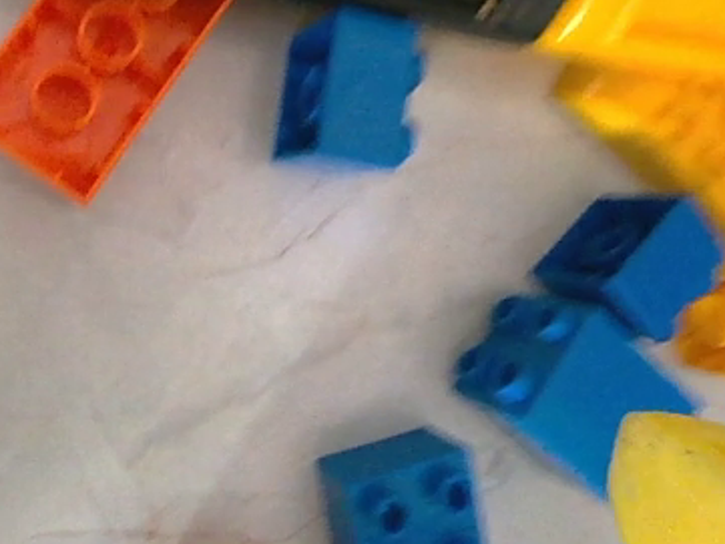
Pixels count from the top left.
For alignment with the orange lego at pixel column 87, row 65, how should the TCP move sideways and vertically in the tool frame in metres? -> 0.037 m left and 0.020 m up.
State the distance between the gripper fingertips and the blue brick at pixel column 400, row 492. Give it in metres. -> 0.095 m away.
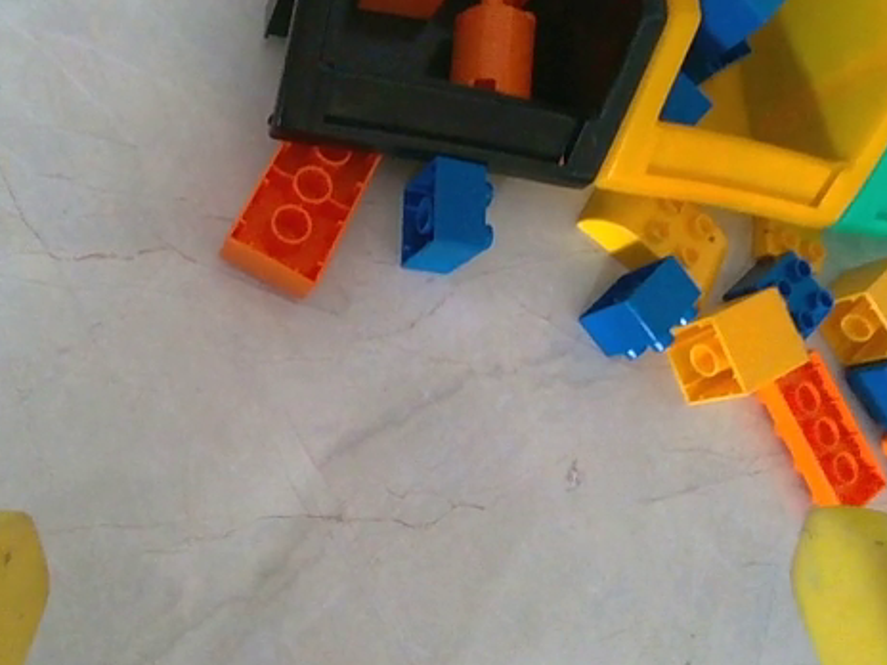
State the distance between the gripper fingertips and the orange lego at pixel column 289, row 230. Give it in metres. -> 0.164 m away.
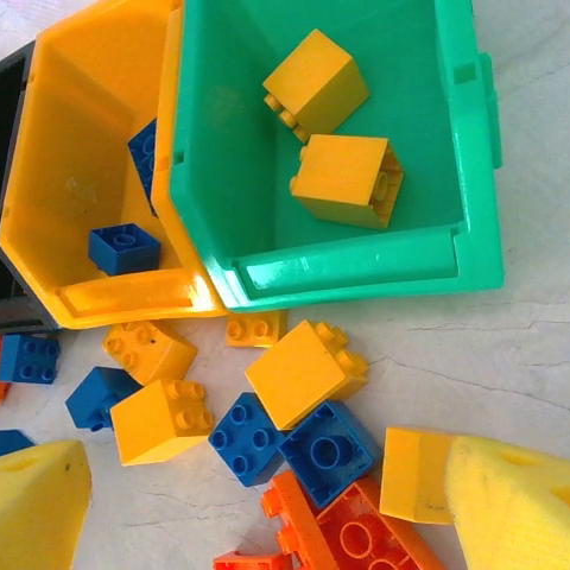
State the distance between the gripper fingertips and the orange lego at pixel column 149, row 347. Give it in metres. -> 0.183 m away.
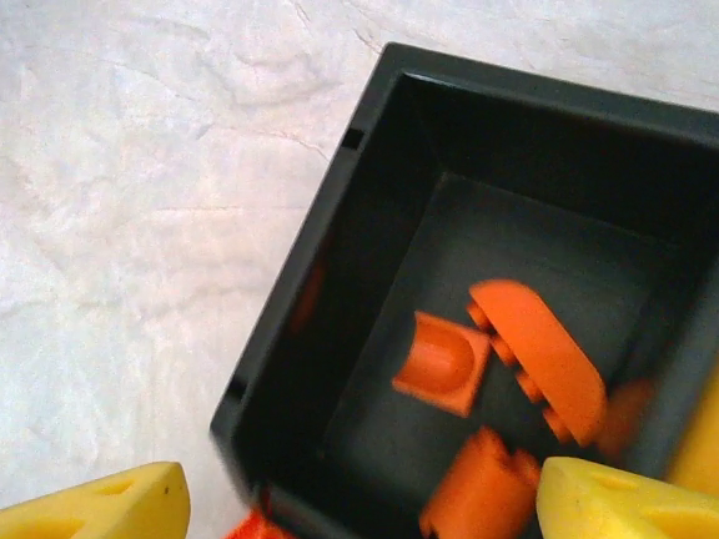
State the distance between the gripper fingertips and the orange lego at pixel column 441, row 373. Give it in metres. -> 0.111 m away.
